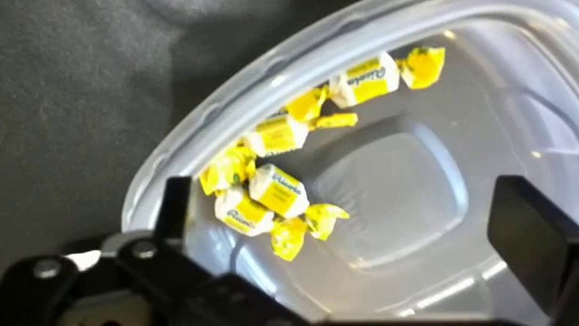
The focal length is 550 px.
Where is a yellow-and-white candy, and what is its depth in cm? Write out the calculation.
Location: (276, 189)
Endpoints: (252, 175), (305, 208)
Size in pixels = sqrt((305 - 252)^2 + (208 - 175)^2) = 62 px
Actual size: about 2.6 cm
Distance from the camera = focal length * actual size / size in pixels = 550 * 2.6 / 62 = 23.1 cm
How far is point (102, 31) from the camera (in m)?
0.21
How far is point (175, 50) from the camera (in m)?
0.21
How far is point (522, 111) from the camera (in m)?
0.21
